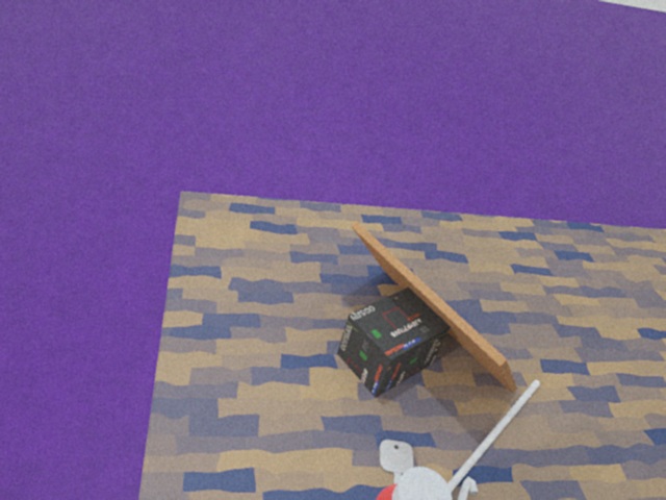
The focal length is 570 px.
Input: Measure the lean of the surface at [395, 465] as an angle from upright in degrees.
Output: 90 deg
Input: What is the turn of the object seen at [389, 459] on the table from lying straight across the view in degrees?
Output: 87 deg
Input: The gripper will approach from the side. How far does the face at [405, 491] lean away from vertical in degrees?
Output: 89 deg
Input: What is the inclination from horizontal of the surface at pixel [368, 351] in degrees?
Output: 90 deg
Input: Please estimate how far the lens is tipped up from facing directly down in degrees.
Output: 50 deg
